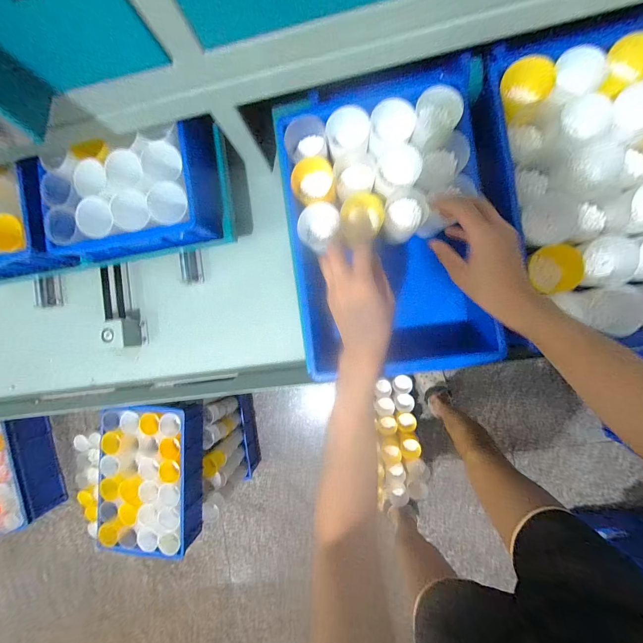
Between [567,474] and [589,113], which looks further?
[567,474]

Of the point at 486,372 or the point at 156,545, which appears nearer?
the point at 156,545

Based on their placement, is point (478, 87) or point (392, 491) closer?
point (478, 87)

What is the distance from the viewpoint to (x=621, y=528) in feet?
3.128

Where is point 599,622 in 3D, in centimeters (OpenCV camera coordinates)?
(39.5, 42.7, 39.7)

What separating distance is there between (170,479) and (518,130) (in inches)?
41.55

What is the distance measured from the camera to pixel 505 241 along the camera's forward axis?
0.287 meters

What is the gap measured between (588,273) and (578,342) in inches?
7.33

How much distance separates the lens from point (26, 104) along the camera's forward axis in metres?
0.341

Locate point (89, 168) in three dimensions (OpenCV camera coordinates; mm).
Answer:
(-388, -257, 468)

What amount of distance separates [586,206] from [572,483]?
1.111 meters

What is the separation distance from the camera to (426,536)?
106.2 cm

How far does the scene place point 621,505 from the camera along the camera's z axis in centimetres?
97.9

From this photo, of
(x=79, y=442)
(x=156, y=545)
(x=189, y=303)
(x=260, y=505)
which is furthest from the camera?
(x=260, y=505)

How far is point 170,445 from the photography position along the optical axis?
766 millimetres

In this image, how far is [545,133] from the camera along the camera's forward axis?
0.402 meters

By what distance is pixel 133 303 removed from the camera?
0.613m

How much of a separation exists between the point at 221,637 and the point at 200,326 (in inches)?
60.14

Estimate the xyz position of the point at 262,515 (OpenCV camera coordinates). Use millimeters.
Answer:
(-243, 806, 1157)

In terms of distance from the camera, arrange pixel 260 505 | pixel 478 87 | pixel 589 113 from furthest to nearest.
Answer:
1. pixel 260 505
2. pixel 478 87
3. pixel 589 113

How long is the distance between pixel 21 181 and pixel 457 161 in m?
0.752

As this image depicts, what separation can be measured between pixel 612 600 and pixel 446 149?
701 millimetres

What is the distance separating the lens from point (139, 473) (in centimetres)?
75.4
